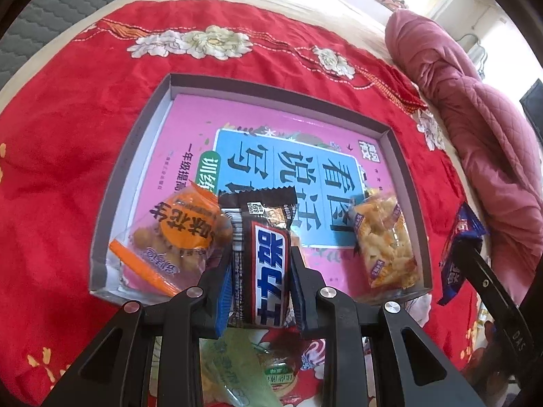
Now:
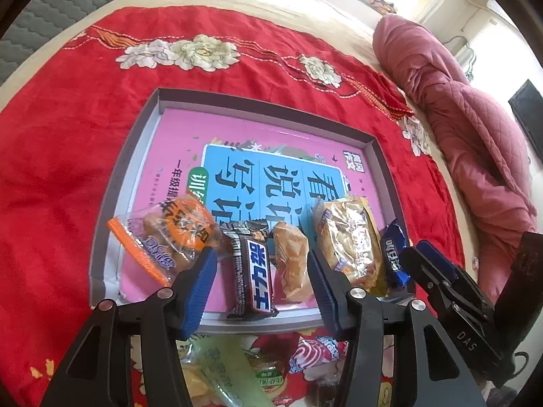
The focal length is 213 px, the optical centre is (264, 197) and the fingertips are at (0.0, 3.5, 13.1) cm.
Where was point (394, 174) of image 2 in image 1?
[410, 166]
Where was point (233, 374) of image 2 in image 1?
[239, 370]
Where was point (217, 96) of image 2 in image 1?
[230, 81]
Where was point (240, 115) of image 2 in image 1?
[254, 101]
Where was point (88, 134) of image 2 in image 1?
[99, 119]
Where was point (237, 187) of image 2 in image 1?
[250, 172]
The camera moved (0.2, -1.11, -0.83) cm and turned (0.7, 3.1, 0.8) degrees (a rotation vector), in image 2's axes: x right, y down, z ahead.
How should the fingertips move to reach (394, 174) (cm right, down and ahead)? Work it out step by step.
Match in image 1: (410, 166)
Lens distortion: too large to triangulate
Depth by eye ~ 27.7 cm
Right of the camera ~ 19.8 cm
Down from the camera ~ -3.5 cm
From the fingertips = (right, down, depth) - fingertips = (19.8, -3.5, 27.7) - (0.0, 3.5, 13.1) = (19.8, -7.0, 14.6) cm
Is that point where the fingertips would close? no
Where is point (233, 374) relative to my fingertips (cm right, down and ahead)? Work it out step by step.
Match in image 1: (239, 370)
Lens distortion: too large to triangulate
Depth by eye ~ 11.5 cm
Right of the camera ~ -2.3 cm
Down from the camera ~ 13.1 cm
From the fingertips = (right, down, depth) - fingertips = (-2.3, 13.1, 11.5) - (0.0, 3.5, 13.1) = (-2.3, 9.6, -1.6) cm
Is that point where the fingertips would close? no
